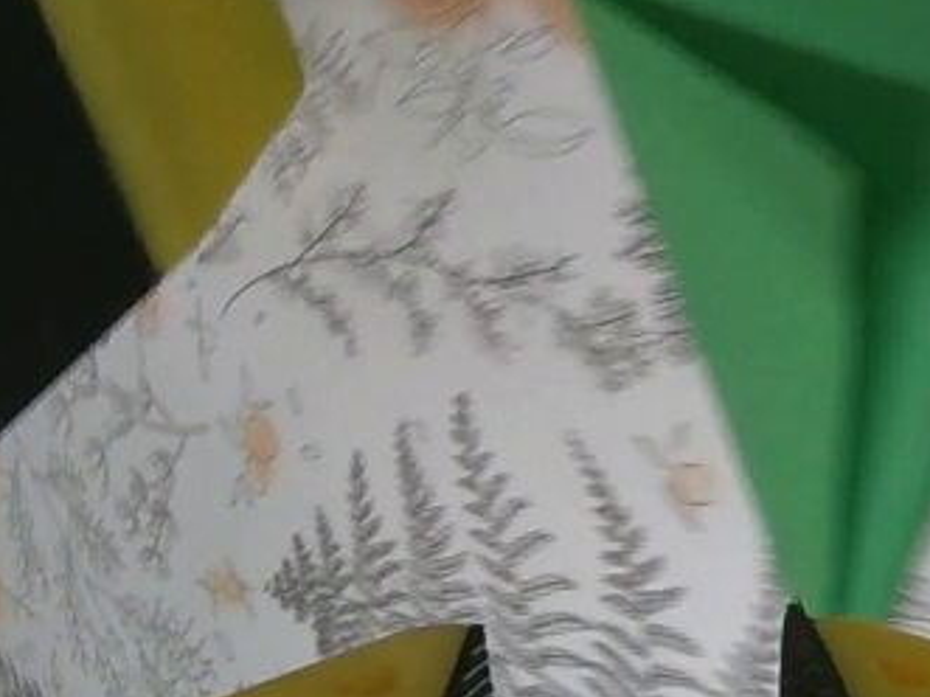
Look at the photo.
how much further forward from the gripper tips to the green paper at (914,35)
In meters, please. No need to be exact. About 0.07 m, forward only.
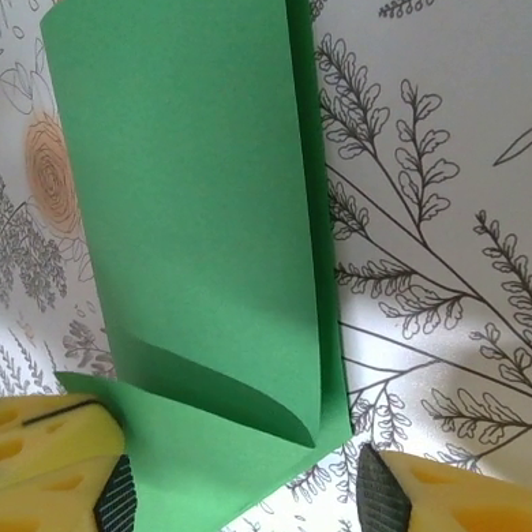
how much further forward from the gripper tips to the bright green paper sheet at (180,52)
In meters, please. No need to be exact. About 0.05 m, forward only.
